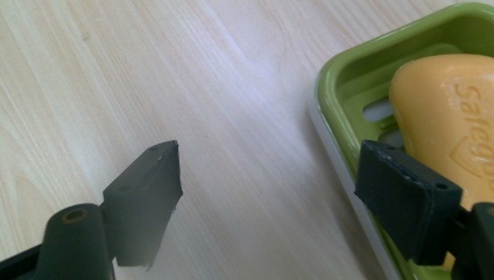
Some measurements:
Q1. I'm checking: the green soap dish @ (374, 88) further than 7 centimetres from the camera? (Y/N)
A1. Y

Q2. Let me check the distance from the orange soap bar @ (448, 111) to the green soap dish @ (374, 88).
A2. Roughly 3.8 centimetres

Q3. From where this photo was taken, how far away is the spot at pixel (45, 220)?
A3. Roughly 15.3 centimetres

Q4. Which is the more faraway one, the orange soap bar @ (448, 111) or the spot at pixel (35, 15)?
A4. The spot at pixel (35, 15)

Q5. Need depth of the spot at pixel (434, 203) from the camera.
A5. Roughly 6.2 centimetres

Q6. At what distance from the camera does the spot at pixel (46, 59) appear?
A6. Roughly 17.0 centimetres

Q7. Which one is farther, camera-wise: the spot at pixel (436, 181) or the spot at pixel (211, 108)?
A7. The spot at pixel (211, 108)

